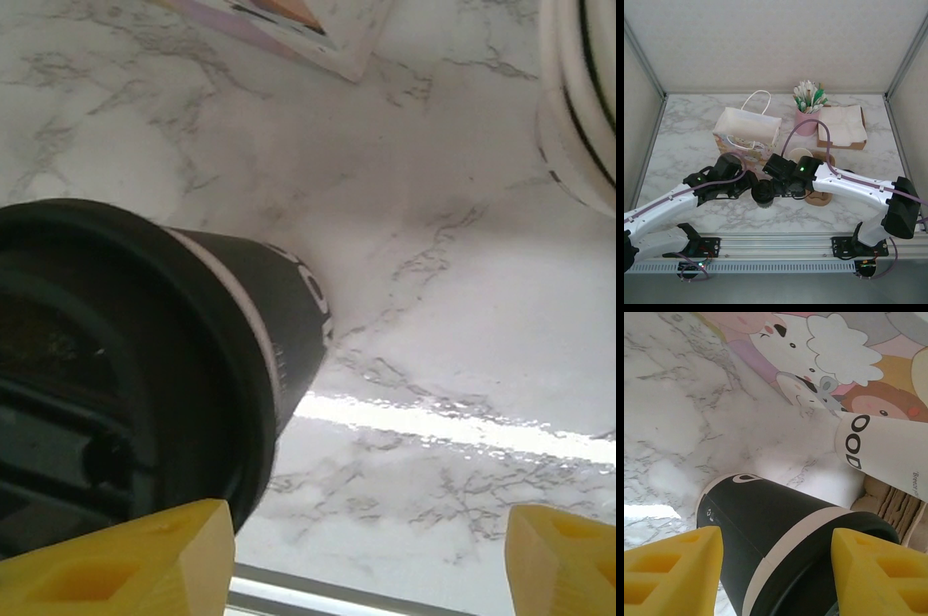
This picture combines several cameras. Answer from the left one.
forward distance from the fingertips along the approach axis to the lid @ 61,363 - 17 mm
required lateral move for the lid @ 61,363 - Left
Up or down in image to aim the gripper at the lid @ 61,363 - Up
